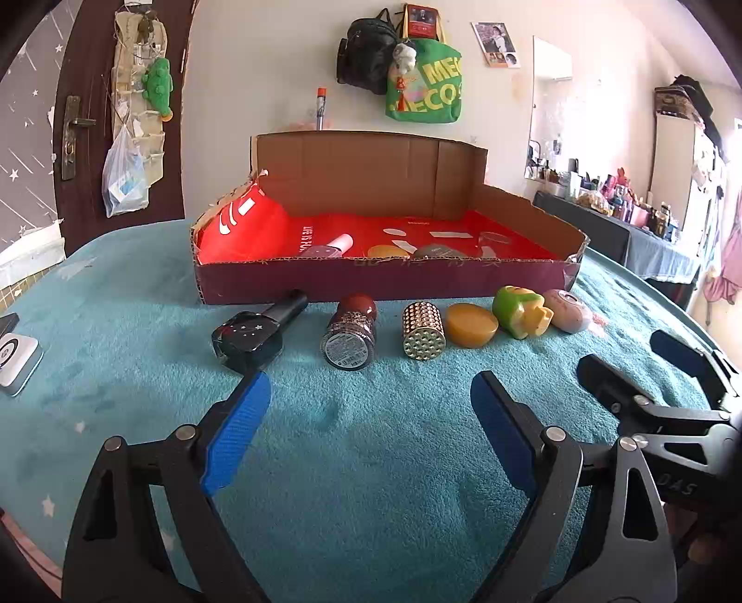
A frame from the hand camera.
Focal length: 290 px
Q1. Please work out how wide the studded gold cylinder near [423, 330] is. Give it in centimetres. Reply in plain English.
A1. The studded gold cylinder near [423, 330] is roughly 2.4 cm across.

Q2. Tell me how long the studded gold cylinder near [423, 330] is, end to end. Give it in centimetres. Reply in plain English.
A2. The actual length of the studded gold cylinder near [423, 330] is close to 3.7 cm.

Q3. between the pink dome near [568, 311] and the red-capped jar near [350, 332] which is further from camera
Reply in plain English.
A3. Looking at the pink dome near [568, 311] and the red-capped jar near [350, 332], the one further back is the pink dome.

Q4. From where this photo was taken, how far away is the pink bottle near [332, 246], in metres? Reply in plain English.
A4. The estimated depth of the pink bottle near [332, 246] from the camera is 0.266 m.

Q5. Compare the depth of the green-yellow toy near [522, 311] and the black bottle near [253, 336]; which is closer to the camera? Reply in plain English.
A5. Depth-wise, of the green-yellow toy near [522, 311] and the black bottle near [253, 336], the nearer is the black bottle.

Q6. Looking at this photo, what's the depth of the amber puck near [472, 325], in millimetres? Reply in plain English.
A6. The estimated depth of the amber puck near [472, 325] from the camera is 176 mm.

